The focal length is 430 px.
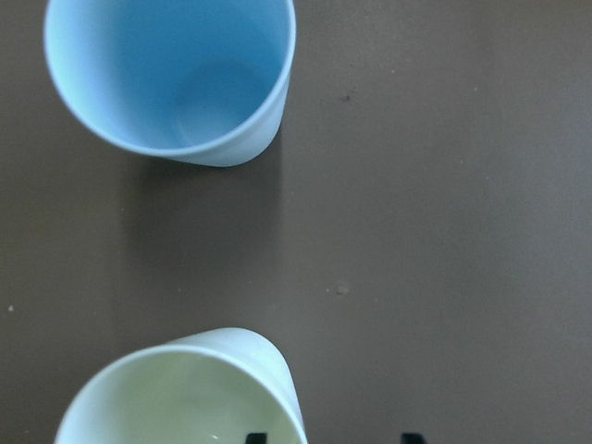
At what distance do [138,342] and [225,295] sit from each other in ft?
0.159

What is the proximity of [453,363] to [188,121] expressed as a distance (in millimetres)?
173

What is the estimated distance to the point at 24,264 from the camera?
0.696ft

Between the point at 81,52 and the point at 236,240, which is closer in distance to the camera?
the point at 81,52

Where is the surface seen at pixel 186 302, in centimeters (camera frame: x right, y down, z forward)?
(-5.4, 4.0, 20.8)

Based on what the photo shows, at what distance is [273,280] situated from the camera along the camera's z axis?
8.16 inches

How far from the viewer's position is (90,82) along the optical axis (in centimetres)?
14.5

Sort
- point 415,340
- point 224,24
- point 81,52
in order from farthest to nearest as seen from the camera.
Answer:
point 415,340, point 224,24, point 81,52

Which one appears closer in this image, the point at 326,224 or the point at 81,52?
the point at 81,52

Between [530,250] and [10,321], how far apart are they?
256mm

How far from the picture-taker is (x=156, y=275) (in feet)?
0.687

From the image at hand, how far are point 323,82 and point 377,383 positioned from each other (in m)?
0.148

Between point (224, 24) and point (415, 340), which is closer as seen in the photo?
point (224, 24)

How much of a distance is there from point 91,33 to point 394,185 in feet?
0.461

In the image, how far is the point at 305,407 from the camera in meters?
0.204

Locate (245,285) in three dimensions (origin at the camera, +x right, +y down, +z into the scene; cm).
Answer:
(-2.5, 3.1, 20.8)

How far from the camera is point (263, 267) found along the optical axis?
0.208 metres

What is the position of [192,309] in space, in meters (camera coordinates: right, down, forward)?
(-0.051, 0.043, 0.208)

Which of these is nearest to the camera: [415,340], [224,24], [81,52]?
[81,52]

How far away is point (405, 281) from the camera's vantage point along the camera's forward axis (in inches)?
8.06

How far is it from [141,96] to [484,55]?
16.2 cm

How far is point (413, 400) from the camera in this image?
0.202 metres

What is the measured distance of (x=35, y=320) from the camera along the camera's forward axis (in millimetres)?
211
